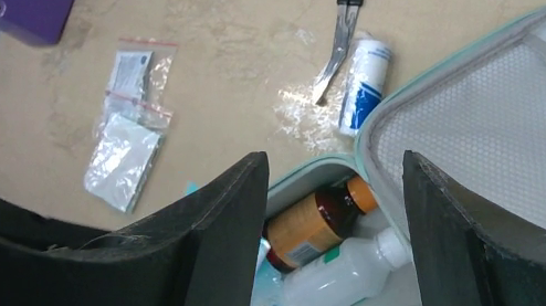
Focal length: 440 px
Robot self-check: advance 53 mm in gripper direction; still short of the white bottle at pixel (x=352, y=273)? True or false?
False
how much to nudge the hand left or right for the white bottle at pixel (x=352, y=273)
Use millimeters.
12 to the right
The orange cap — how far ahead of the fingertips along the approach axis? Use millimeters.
72
